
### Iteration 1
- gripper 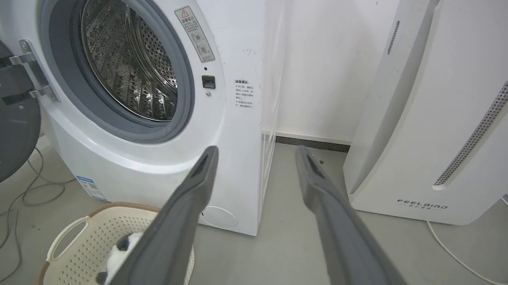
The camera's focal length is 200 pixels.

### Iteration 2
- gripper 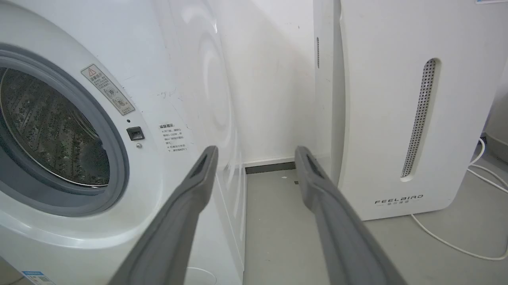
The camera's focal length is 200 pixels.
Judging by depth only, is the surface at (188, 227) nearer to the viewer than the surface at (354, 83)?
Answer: yep
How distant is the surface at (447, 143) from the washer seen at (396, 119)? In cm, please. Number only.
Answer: 17.2
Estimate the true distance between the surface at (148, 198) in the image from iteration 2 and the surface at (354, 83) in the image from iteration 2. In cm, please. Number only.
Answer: 48.4
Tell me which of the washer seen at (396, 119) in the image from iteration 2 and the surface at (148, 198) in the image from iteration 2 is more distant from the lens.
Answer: washer seen at (396, 119) in the image from iteration 2
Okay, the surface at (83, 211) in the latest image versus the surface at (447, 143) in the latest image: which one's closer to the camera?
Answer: surface at (83, 211) in the latest image
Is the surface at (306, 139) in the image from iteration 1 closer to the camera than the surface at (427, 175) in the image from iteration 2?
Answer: nope
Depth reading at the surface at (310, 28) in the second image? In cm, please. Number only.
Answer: 69.3
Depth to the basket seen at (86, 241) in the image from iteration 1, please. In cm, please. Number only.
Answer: 48.2
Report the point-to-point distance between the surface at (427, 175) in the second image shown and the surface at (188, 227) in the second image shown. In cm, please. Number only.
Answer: 67.9
